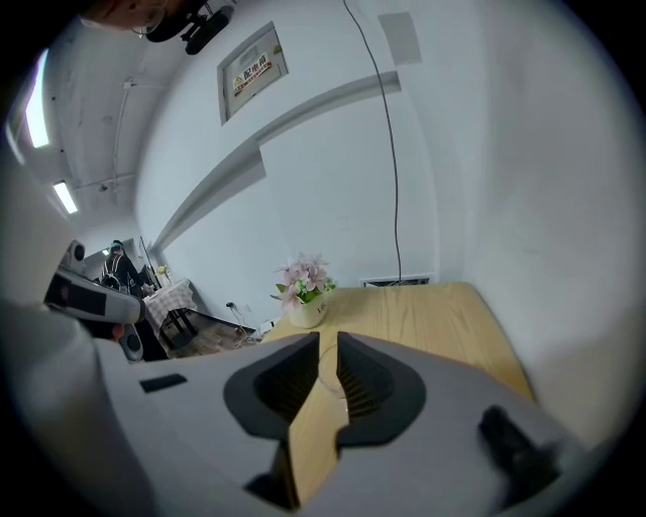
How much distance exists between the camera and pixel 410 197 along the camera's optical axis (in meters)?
0.489

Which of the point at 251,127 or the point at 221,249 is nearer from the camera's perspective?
the point at 251,127

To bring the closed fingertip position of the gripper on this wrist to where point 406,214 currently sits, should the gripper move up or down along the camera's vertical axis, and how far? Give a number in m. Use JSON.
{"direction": "up", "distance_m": 0.213}

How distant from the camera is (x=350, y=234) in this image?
0.629 m

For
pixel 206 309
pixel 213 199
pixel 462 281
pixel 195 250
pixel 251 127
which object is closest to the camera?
pixel 462 281

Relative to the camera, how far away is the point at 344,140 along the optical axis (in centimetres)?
49.3

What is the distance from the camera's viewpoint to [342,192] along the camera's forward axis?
0.575 m

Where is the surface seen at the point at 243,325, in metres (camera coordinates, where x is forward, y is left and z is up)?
(1.559, 0.938, -0.789)

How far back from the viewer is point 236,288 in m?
1.302

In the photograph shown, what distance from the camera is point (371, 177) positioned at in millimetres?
514

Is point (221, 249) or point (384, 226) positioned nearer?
point (384, 226)

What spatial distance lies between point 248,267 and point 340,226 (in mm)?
835

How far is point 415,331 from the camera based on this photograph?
31.0cm

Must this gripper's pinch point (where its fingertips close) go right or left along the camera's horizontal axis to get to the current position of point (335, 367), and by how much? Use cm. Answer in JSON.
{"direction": "right", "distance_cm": 3.0}

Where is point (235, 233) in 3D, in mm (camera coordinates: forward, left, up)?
(1031, 662, 177)

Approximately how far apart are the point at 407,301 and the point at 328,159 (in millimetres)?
583

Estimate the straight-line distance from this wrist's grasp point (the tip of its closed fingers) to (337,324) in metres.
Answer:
0.326

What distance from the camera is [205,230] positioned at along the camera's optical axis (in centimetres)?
118.6

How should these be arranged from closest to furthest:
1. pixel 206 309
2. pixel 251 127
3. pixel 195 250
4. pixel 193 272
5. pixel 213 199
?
pixel 251 127 < pixel 213 199 < pixel 195 250 < pixel 193 272 < pixel 206 309

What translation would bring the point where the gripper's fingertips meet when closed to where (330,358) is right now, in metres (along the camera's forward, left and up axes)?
(0.197, -0.020, -0.173)

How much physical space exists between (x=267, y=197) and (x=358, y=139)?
0.577 metres

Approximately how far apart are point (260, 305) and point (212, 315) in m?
1.354

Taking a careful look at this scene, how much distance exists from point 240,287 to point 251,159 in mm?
1047

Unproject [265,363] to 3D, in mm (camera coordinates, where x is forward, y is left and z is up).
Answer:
(59, 27, -48)

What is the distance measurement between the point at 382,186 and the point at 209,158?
0.984 metres

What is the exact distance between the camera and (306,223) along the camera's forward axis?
0.683m

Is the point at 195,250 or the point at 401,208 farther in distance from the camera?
the point at 195,250
